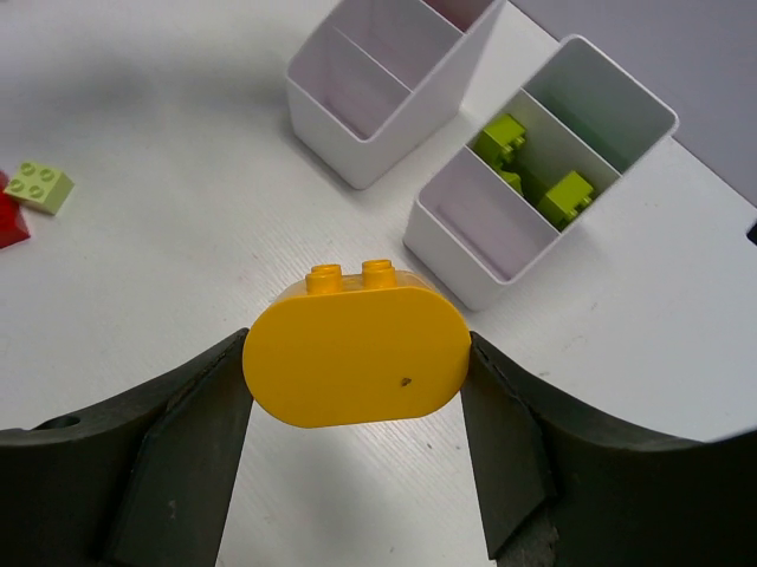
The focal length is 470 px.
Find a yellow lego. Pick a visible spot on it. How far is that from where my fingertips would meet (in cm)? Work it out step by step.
Where the fingertips would meet: pixel (359, 342), depth ≈ 14.9 cm
Yellow lego: pixel (363, 347), depth ≈ 12.7 cm
Ahead = object depth − fingertip depth = 12.7 − 14.9 = -2.2 cm
Right of the fingertips ≈ 0.2 cm
Down from the fingertips ≈ -0.1 cm
Straight-line distance = √(ahead² + right² + down²) = √((-2.2)² + 0.2² + (-0.1)²) = 2.2 cm
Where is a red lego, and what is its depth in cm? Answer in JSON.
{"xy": [14, 230], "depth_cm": 35.0}
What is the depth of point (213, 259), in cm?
37.5
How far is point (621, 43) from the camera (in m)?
0.449
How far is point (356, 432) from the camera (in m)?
0.342
